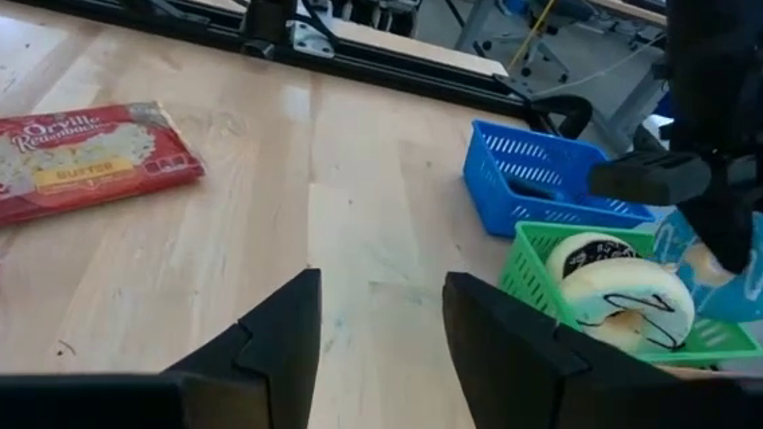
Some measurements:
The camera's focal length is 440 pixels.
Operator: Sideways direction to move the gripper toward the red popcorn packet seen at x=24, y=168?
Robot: left
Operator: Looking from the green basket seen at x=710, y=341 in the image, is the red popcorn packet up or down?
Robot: up
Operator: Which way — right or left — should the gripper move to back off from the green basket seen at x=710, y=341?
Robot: left
